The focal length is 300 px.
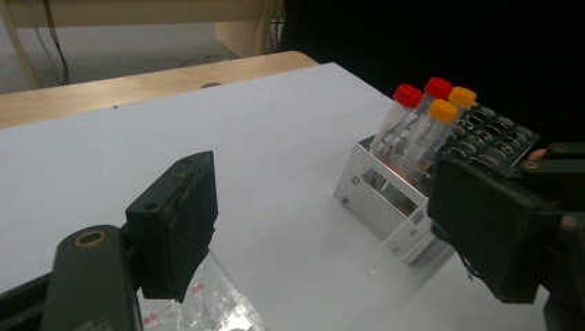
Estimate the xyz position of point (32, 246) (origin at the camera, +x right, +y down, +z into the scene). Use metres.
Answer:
(-0.195, 0.060, 0.223)

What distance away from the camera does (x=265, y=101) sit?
438 mm

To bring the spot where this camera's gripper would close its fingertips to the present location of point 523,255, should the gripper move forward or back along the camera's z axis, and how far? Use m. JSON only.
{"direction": "back", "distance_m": 0.046}

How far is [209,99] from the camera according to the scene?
41.0 cm

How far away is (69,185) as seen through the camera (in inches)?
10.56

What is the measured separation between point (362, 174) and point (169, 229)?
0.779ft

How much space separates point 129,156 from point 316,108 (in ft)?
0.86

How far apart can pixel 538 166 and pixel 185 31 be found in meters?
2.57

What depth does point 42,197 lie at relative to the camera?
25.4 cm

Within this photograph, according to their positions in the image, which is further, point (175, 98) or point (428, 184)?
point (175, 98)

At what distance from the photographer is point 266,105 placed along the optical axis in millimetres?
430

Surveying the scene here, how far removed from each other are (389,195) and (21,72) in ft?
6.54

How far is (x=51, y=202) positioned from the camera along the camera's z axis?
0.25 metres

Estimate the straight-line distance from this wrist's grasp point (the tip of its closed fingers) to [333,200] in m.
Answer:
0.21

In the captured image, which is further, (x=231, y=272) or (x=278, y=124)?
(x=278, y=124)

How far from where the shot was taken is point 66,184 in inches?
10.56

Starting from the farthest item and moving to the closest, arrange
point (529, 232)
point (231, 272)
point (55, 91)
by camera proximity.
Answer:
point (55, 91), point (231, 272), point (529, 232)

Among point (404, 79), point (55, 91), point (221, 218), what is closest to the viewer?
point (221, 218)

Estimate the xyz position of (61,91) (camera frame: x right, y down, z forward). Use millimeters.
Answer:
(-306, -98, 394)

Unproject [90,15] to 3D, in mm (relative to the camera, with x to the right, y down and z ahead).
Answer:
(-843, -627, 1240)

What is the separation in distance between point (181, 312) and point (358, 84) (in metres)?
0.48

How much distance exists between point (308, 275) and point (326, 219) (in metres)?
0.06

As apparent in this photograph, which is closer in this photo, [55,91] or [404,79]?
[55,91]

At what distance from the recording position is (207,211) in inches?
3.36

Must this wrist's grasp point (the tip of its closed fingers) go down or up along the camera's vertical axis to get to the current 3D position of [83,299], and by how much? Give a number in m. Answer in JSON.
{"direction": "down", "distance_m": 0.019}

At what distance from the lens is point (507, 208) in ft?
0.23

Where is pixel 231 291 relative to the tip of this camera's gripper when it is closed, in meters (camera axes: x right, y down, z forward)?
(-0.042, 0.065, 0.047)
